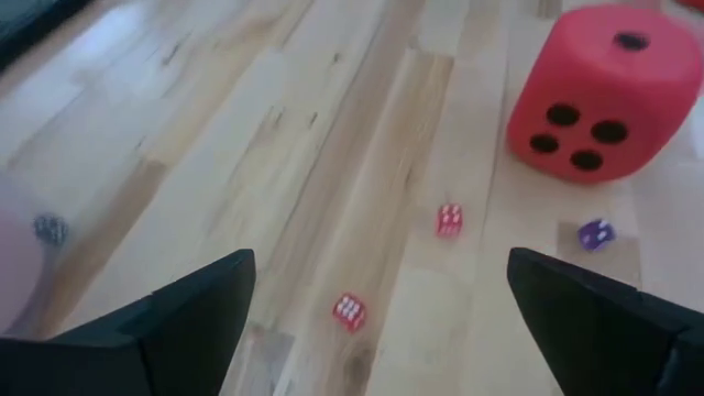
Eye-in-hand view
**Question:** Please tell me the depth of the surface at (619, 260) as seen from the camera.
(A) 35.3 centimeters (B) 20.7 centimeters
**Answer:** B

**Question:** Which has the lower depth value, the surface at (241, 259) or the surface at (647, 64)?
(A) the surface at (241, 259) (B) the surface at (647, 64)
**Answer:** A

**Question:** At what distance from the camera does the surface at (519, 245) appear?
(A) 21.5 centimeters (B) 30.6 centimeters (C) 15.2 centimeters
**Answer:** A

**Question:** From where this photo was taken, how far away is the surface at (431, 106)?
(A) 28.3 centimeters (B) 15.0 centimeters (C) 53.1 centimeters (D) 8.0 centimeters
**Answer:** A

